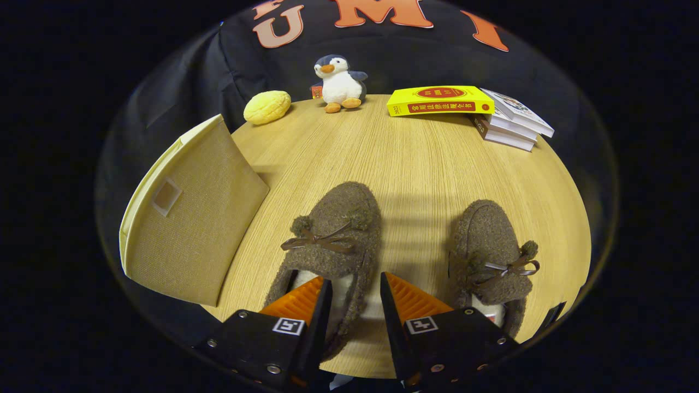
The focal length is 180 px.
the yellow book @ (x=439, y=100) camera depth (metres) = 0.304
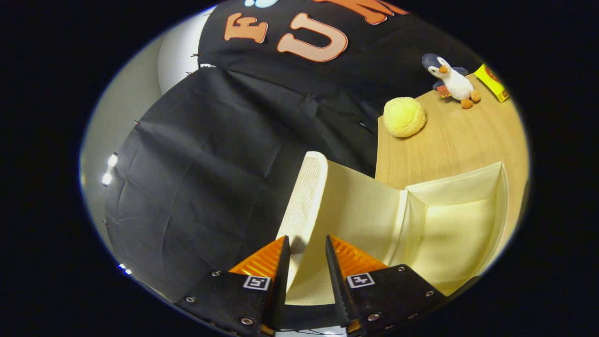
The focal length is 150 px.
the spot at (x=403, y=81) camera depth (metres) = 0.482
